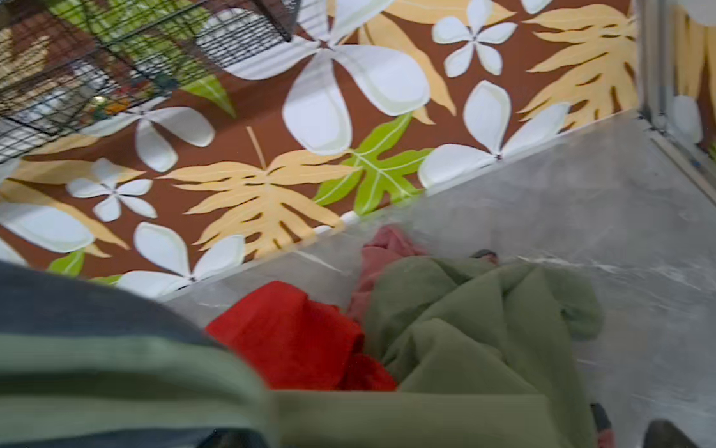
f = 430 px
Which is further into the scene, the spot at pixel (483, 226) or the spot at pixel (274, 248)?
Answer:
Between the spot at pixel (483, 226) and the spot at pixel (274, 248), the more distant from the lens is the spot at pixel (274, 248).
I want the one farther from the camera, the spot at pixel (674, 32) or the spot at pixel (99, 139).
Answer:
From the camera's viewpoint, the farther of the spot at pixel (674, 32) and the spot at pixel (99, 139) is the spot at pixel (99, 139).
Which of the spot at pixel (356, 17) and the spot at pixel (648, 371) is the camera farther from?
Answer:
Given the spot at pixel (356, 17) and the spot at pixel (648, 371), the farther one from the lens is the spot at pixel (356, 17).
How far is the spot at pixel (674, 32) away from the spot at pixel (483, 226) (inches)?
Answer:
The estimated distance from the spot at pixel (483, 226) to the spot at pixel (674, 32) is 12.6 inches.
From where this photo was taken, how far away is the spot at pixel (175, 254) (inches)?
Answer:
The image puts the spot at pixel (175, 254) at a depth of 28.0 inches.
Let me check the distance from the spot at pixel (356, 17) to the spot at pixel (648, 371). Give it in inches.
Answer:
The estimated distance from the spot at pixel (648, 371) to the spot at pixel (356, 17) is 17.3 inches.
